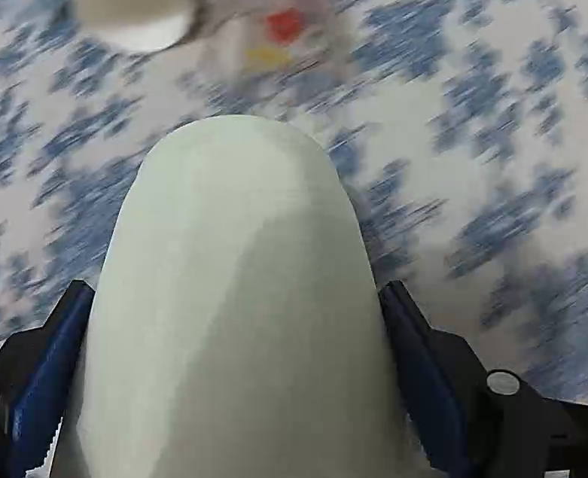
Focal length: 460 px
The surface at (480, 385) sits 81 mm from the camera.
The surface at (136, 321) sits 91 mm from the camera.
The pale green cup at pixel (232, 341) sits 89 mm from the camera.
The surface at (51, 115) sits 251 mm from the camera.
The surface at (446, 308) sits 184 mm from the camera.
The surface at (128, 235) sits 109 mm from the camera.
